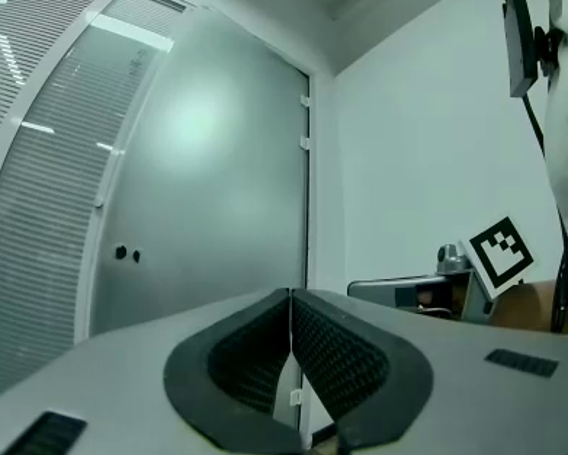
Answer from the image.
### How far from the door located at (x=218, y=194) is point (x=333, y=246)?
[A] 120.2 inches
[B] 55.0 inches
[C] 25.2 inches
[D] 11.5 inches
C

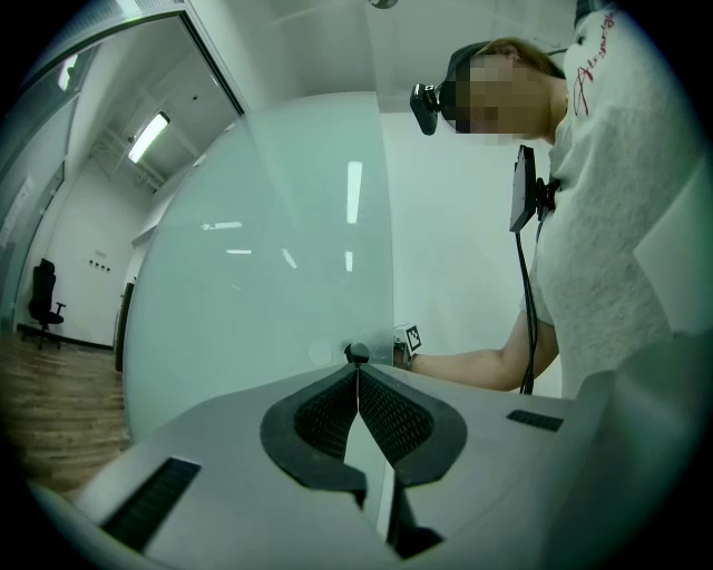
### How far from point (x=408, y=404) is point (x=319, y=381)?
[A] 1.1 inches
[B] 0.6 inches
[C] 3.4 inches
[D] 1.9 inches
D

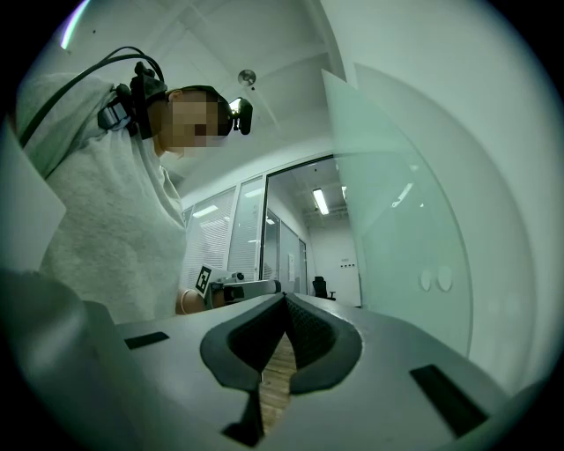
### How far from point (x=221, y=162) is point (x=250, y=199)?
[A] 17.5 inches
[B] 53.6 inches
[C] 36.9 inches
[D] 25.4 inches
B

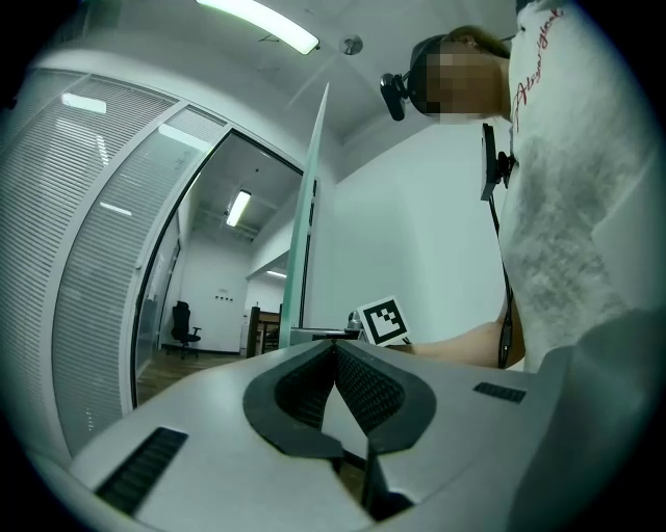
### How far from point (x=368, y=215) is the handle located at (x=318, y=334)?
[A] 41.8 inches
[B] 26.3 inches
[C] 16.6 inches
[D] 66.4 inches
A

